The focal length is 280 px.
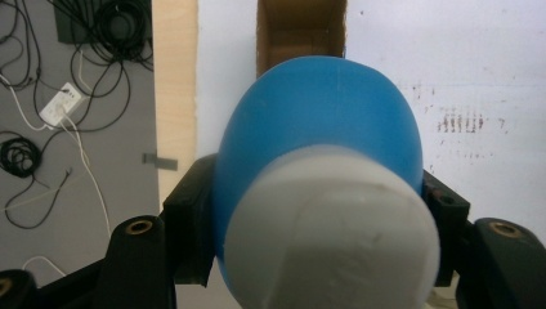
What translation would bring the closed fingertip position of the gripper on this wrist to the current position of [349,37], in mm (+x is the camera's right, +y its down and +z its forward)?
(119, -205, 355)

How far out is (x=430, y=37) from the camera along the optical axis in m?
0.45

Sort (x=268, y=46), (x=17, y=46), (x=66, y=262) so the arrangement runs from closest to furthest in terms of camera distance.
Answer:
(x=268, y=46) → (x=17, y=46) → (x=66, y=262)

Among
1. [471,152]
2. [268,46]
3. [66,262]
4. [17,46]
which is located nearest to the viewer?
[268,46]

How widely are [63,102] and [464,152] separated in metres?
1.56

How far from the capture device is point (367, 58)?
469 mm

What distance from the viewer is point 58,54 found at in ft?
4.12

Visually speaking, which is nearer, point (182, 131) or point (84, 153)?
point (182, 131)

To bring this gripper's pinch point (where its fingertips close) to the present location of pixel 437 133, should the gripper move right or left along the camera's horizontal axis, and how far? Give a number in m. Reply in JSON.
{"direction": "right", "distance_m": 0.269}

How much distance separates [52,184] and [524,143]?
1768 mm

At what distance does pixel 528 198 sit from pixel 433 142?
187 millimetres

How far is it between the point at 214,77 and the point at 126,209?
1.11 m

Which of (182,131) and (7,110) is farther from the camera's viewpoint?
(7,110)

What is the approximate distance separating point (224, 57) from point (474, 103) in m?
0.43

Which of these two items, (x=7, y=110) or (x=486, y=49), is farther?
(x=7, y=110)

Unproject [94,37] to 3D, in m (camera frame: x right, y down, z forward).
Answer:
(-0.776, -0.508, 1.203)

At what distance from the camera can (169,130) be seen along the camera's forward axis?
0.55m

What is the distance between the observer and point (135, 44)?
1.19 m

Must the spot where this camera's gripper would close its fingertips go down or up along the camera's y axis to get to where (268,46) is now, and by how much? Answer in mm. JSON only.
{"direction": "up", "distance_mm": 177}

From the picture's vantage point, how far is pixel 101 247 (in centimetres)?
139.8

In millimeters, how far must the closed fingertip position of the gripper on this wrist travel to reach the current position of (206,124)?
436

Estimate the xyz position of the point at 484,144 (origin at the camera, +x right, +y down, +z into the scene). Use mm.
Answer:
(355, -17, 466)

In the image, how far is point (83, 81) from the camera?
1.26 metres

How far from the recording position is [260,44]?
350 mm

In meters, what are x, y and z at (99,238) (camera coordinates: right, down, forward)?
(-0.870, 0.420, 1.390)

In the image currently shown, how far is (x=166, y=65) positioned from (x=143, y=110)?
0.83 m

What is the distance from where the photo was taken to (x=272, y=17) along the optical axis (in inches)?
16.35
